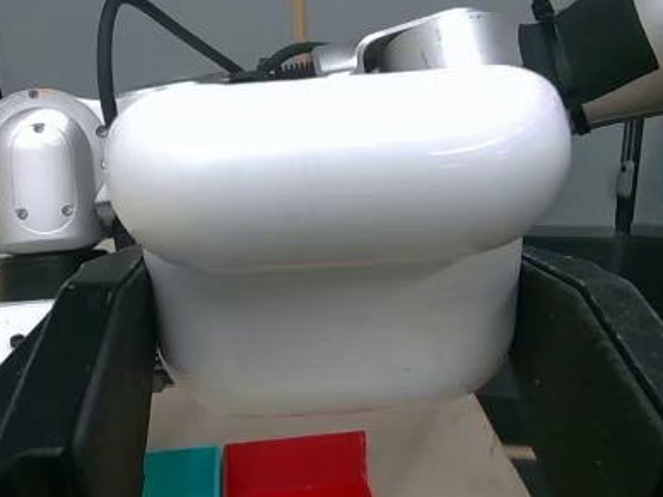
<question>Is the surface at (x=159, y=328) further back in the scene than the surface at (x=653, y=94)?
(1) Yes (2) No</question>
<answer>(2)</answer>
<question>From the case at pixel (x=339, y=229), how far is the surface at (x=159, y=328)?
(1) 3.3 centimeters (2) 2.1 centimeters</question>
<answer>(1)</answer>
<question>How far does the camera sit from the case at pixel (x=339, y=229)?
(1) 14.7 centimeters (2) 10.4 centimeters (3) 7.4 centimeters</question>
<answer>(3)</answer>
